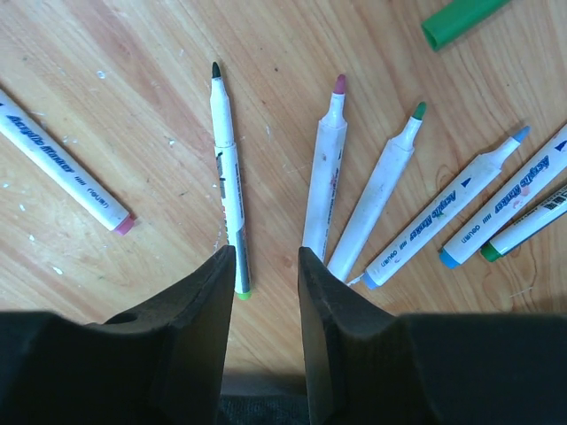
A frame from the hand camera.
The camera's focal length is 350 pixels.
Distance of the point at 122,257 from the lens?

Around 8 in

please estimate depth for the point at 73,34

Around 5 in

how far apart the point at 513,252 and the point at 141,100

Around 8 in

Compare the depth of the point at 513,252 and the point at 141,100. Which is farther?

The point at 513,252

